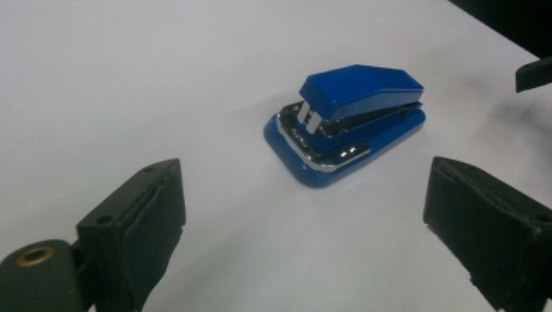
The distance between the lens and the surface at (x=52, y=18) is 20.9 centimetres.
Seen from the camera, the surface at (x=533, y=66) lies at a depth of 27.3 centimetres.
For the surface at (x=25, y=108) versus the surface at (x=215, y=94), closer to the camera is the surface at (x=25, y=108).
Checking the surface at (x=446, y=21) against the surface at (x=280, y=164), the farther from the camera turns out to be the surface at (x=446, y=21).
